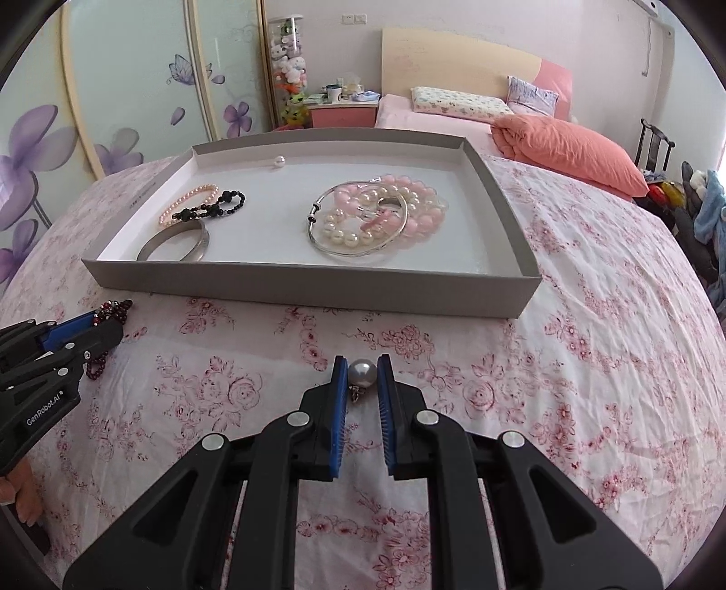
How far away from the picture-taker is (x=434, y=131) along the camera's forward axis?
1.167 metres

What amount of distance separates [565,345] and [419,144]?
23.4 cm

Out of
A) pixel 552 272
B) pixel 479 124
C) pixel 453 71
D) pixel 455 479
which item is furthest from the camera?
pixel 453 71

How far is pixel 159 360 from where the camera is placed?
12.9 centimetres

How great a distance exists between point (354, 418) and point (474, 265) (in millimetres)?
119

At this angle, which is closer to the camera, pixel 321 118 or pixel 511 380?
pixel 511 380

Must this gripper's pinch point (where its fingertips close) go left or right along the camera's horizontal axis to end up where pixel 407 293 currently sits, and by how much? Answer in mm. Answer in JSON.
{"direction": "right", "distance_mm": 20}

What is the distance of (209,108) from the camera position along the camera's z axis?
111.8cm

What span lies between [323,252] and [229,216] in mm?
102

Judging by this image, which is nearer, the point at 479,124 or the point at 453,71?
the point at 479,124

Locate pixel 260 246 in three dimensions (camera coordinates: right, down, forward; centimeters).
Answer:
(-7.2, -3.4, 18.7)

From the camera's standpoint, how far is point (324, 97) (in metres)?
1.599

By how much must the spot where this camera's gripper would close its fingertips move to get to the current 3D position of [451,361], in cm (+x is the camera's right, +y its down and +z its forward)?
(4.3, -0.4, 0.2)

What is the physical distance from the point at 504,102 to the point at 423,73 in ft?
1.975

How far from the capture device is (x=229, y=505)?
0.162 feet

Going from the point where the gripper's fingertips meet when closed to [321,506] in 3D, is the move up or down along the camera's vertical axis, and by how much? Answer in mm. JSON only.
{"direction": "down", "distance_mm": 49}

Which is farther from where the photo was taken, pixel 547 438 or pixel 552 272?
pixel 552 272

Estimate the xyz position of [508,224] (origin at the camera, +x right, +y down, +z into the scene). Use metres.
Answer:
(0.094, -0.045, 0.160)

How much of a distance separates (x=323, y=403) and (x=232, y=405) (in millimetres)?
63

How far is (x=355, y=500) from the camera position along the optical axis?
0.091 meters

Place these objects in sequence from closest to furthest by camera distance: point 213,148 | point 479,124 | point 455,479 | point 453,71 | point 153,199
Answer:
point 455,479 → point 153,199 → point 213,148 → point 479,124 → point 453,71

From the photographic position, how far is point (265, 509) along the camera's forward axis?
4.2 cm

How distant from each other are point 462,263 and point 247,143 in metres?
0.270

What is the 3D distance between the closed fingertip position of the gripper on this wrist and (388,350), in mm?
16

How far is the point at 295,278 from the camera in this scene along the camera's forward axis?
13.2 cm

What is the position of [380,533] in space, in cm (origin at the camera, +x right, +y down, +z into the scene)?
(0.7, 9.5, 8.1)

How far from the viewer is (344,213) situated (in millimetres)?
191
